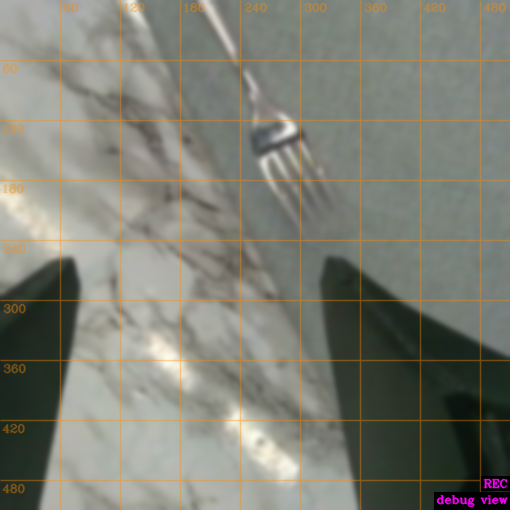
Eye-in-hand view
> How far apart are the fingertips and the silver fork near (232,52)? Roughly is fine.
Around 16 cm
